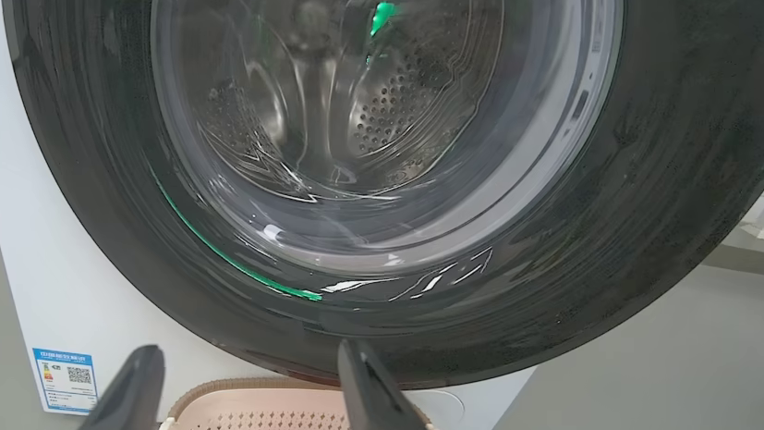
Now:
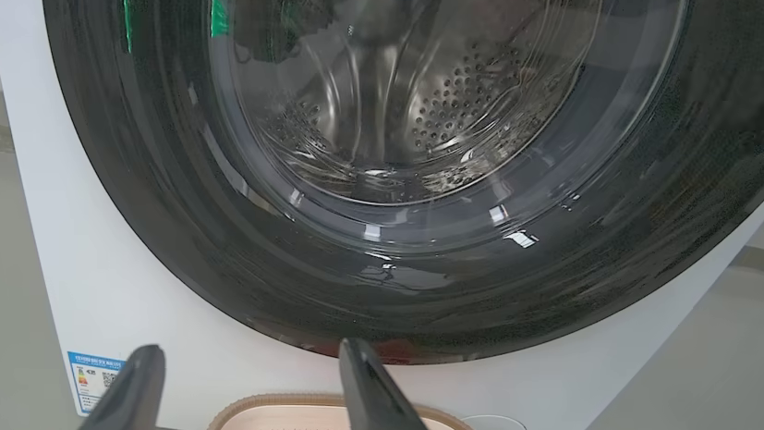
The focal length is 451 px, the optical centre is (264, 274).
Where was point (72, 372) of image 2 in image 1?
[38, 368]
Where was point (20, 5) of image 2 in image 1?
out of view
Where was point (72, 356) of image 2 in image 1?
[37, 352]
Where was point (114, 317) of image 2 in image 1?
[77, 315]
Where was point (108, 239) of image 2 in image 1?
[70, 240]
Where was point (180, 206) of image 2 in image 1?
[136, 208]
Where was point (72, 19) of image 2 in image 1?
[32, 44]
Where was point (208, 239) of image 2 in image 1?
[163, 237]
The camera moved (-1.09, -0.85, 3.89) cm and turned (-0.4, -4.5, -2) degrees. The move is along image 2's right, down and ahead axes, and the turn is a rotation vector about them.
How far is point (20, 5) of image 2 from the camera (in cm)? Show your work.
In image 1: out of view, so can't triangulate
Estimated depth ≈ 26.0 cm
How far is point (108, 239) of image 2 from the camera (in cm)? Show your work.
In image 1: (70, 240)
Lens distortion: small
Without the rotation = (70, 240) rotated by (0.4, 4.5, 2) degrees = (112, 232)
Parallax in y = 232 - 239 = -7 px, too small to triangulate
Estimated depth ≈ 35.3 cm
